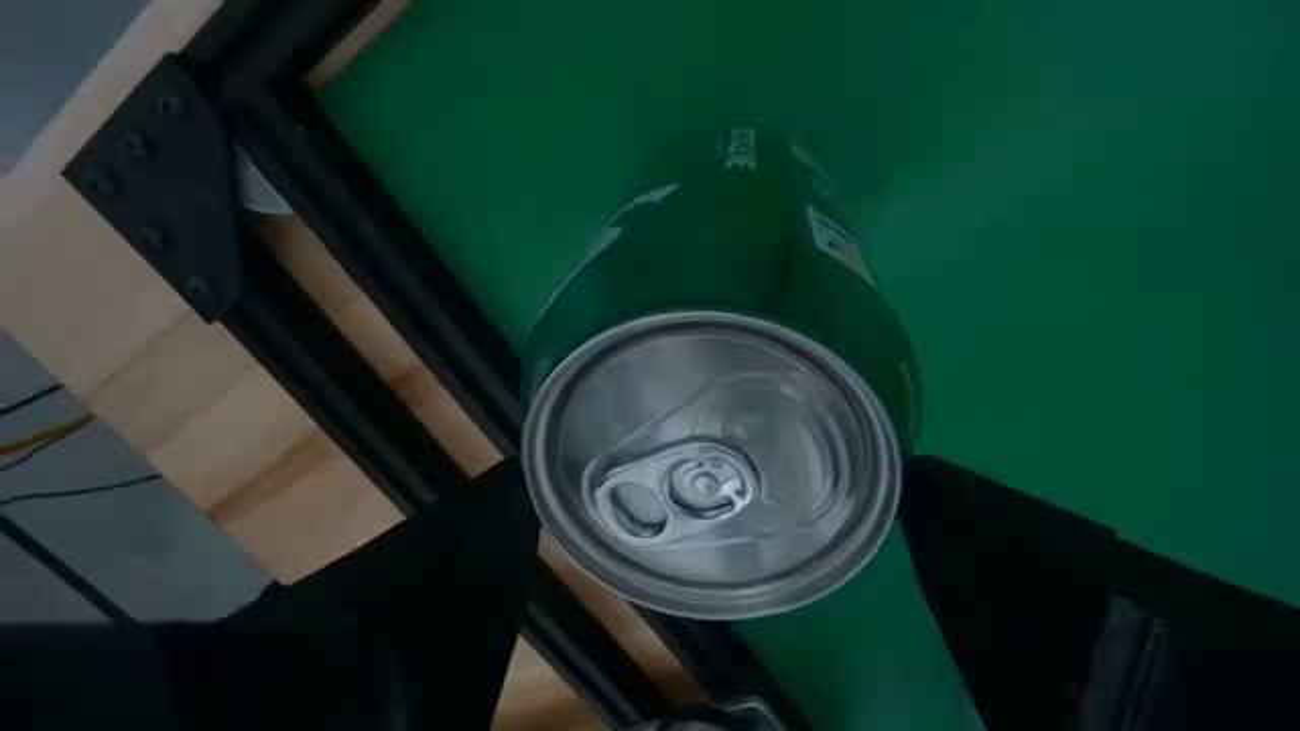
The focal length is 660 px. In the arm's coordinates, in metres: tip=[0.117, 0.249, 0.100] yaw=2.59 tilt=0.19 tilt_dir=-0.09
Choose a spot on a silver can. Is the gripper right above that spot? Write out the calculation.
Silver can: pixel (716, 459)
Spot straight below the gripper: (715, 487)
Gap right in the picture: about 0.001 m
Gap up in the picture: about 0.014 m
Picture right, in the arm's axes = (cos(yaw), sin(yaw)) = (cos(2.59), sin(2.59)) = (-0.852, 0.524)
Picture up, in the arm's axes = (-sin(yaw), cos(yaw)) = (-0.524, -0.852)
Move = gap right * picture right + gap up * picture up = 0.001 * (-0.852, 0.524) + 0.014 * (-0.524, -0.852) = (-0.008, -0.011) m
Target = tip + move = (0.117, 0.249) + (-0.008, -0.011) = (0.109, 0.238) m
Distance to move = sqrt((-0.008)^2 + (-0.011)^2) = 0.014 m
Lined up (within 0.02 m)? 0.014 < 0.02, so yes
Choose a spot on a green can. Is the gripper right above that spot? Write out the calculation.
Green can: pixel (724, 382)
Spot straight below the gripper: (715, 487)
Gap right in the picture: about 0.001 m
Gap up in the picture: about 0.024 m
Picture right, in the arm's axes = (cos(yaw), sin(yaw)) = (cos(2.59), sin(2.59)) = (-0.852, 0.524)
Picture up, in the arm's axes = (-sin(yaw), cos(yaw)) = (-0.524, -0.852)
Move = gap right * picture right + gap up * picture up = 0.001 * (-0.852, 0.524) + 0.024 * (-0.524, -0.852) = (-0.013, -0.020) m
Target = tip + move = (0.117, 0.249) + (-0.013, -0.020) = (0.104, 0.229) m
Distance to move = sqrt((-0.013)^2 + (-0.020)^2) = 0.024 m
Lined up (within 0.02 m)? 0.024 >= 0.02, so no
